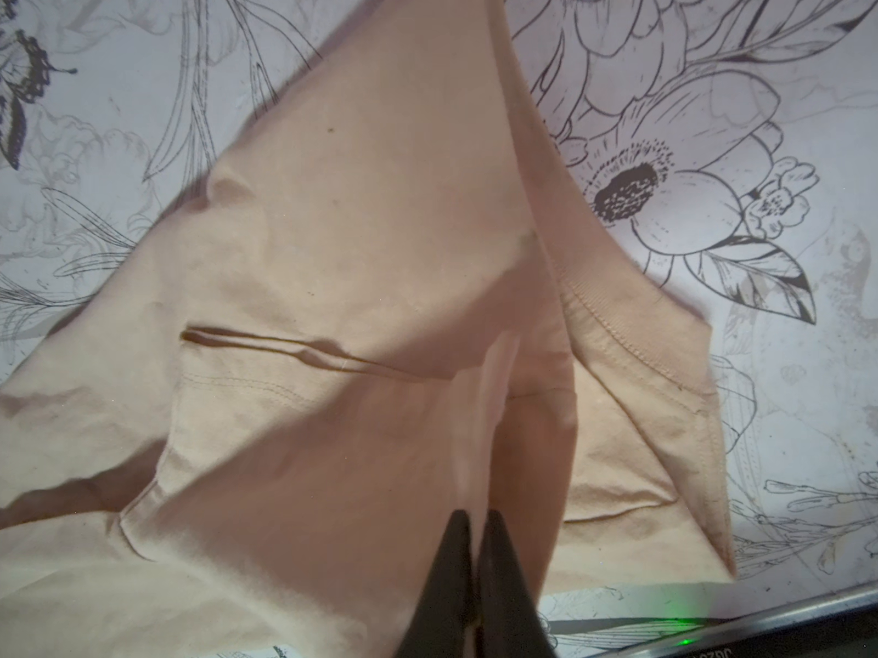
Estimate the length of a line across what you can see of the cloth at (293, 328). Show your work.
True size ≈ 30.6 cm
Edge pixels: (62, 328), (708, 328)
Size in pixels = 708 − 62 = 646 px
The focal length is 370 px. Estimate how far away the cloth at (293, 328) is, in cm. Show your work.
Depth = focal length × true size / size in pixels = 370 × 30.6 / 646 = 17.5 cm
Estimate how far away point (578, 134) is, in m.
0.13
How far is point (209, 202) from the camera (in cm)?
14.7
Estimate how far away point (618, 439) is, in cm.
16.1
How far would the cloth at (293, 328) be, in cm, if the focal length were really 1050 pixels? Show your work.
Depth = focal length × true size / size in pixels = 1050 × 30.6 / 646 = 49.7 cm
